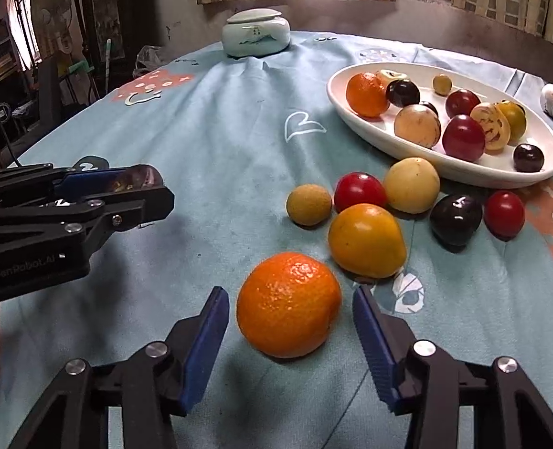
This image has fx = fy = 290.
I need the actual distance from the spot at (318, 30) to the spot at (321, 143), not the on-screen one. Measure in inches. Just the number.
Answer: 41.1
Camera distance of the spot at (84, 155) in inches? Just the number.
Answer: 11.2
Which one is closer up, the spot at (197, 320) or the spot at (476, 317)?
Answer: spot at (197, 320)
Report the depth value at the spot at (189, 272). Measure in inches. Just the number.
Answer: 6.6
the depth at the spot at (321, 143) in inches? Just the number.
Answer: 9.6
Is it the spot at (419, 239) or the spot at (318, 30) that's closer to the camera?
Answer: spot at (419, 239)
